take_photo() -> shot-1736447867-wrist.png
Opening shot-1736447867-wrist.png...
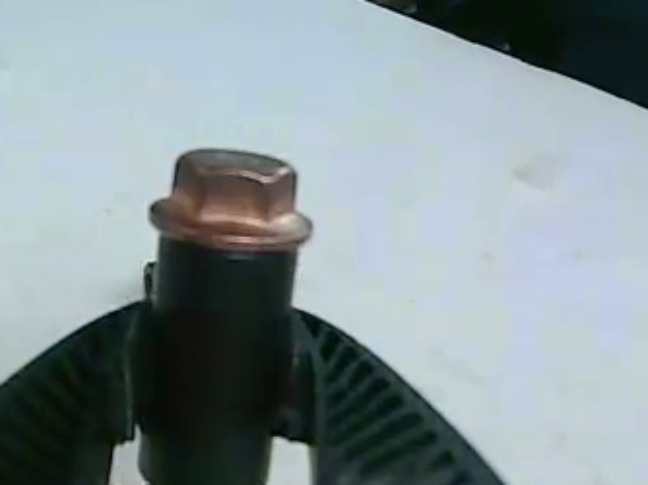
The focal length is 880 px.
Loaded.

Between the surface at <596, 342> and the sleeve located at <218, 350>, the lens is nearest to the sleeve located at <218, 350>.
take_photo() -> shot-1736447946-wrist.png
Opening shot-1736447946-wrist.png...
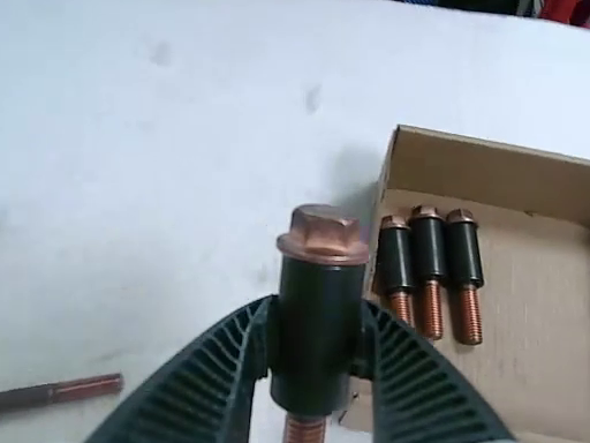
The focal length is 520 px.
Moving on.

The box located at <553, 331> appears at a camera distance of 27 cm.
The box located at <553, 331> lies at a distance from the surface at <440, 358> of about 20 cm.
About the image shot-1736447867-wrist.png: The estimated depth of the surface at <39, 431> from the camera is 10 cm.
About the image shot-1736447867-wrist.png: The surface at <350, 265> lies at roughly 32 cm from the camera.
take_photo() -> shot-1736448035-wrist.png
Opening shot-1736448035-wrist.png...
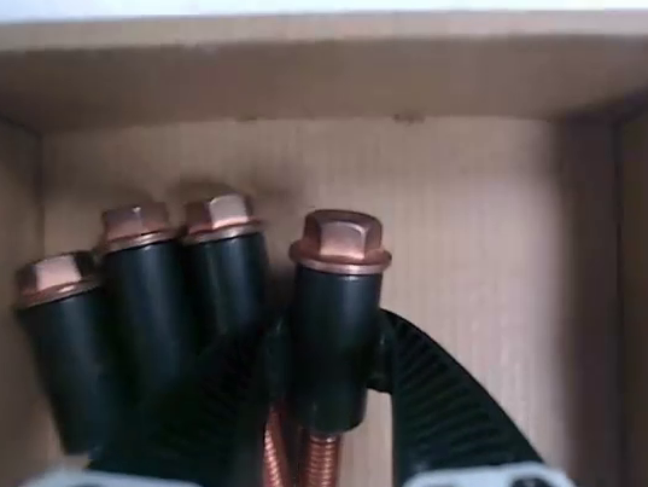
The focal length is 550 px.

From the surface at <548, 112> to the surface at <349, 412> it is 9 cm.
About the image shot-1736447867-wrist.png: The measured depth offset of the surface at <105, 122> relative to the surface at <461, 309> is 5 cm.
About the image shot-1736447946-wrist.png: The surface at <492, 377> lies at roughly 26 cm from the camera.
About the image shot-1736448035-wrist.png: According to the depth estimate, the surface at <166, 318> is 13 cm from the camera.
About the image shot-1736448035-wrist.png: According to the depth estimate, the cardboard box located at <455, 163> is 15 cm from the camera.
